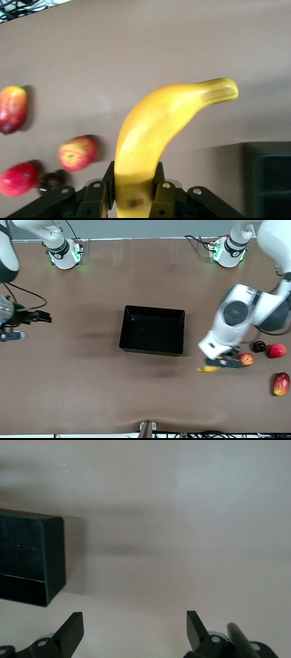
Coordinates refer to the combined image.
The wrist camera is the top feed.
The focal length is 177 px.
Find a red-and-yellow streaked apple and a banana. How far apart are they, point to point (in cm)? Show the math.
Red-and-yellow streaked apple: pixel (77, 153), depth ≈ 35.9 cm
Banana: pixel (154, 131), depth ≈ 12.7 cm
Gap in the image plane ≈ 16.3 cm
Depth gap = 35.9 - 12.7 = 23.2 cm
Total distance = √(gap in the image plane² + depth gap²) = √(16.3² + 23.2²) = 28.4 cm
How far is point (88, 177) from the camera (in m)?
0.429
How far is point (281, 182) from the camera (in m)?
0.343
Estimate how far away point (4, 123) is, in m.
0.405
